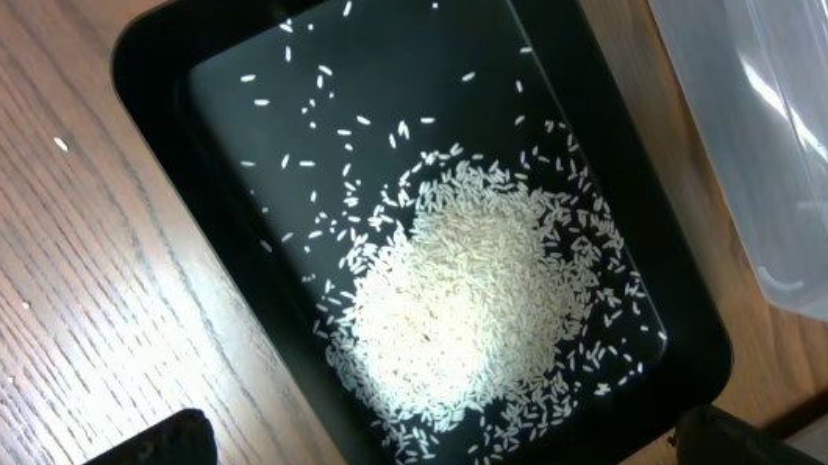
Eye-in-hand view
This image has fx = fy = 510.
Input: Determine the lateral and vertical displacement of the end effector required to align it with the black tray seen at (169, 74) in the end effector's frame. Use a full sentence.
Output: To line the gripper up with the black tray seen at (169, 74) in its own frame, it should move 118 mm to the left and 47 mm up.
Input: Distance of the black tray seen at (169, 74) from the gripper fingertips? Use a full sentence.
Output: The separation between the fingertips and the black tray measures 204 mm.
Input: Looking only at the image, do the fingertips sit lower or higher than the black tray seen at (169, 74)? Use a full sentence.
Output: The fingertips are lower in the image.
